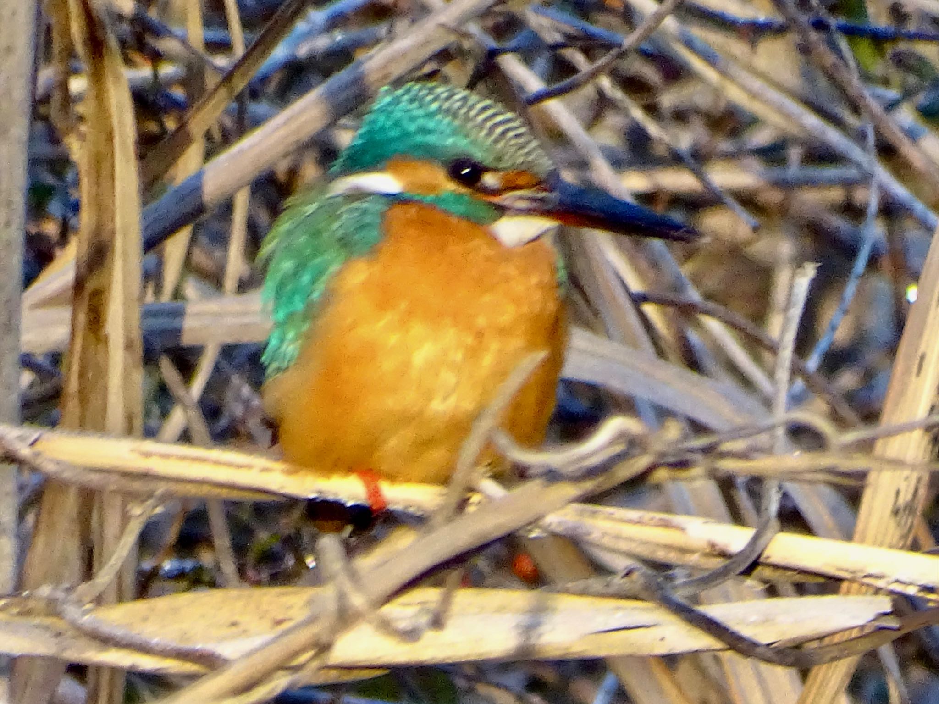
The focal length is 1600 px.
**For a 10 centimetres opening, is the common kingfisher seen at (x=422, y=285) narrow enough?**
yes

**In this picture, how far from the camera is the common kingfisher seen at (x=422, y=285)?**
34.3 centimetres

